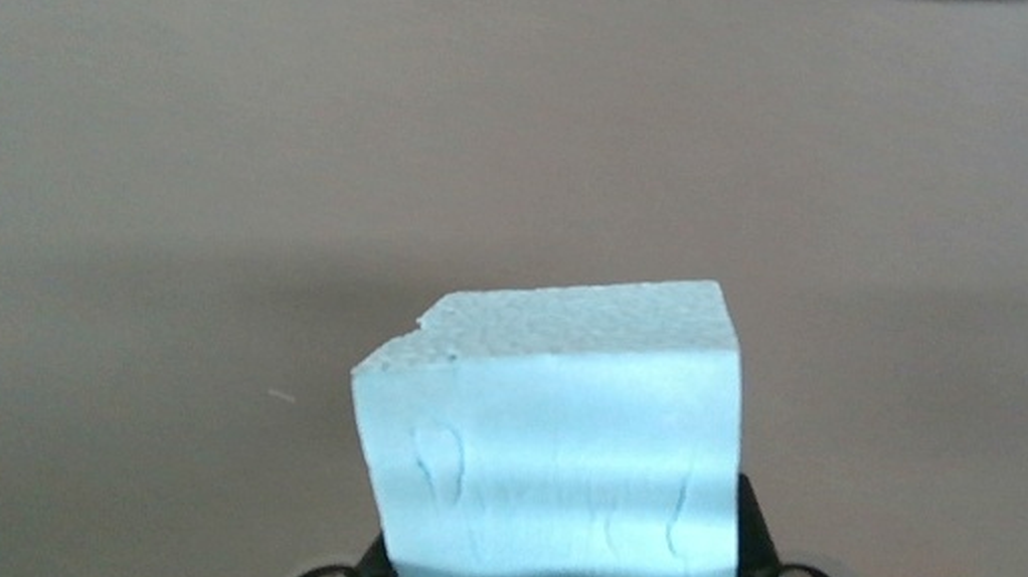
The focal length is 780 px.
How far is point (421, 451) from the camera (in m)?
0.113
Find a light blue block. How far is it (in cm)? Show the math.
Location: (548, 431)
Opposite edges: (382, 520), (736, 501)
Size in the image = sqrt((736 - 382)**2 + (520 - 501)**2) = 355 px
Actual size ~ 5.3 cm
Distance from the camera = focal length * actual size / size in the image = 780 * 5.3 / 355 = 11.6 cm
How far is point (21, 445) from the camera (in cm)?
42.2
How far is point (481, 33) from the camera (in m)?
0.369
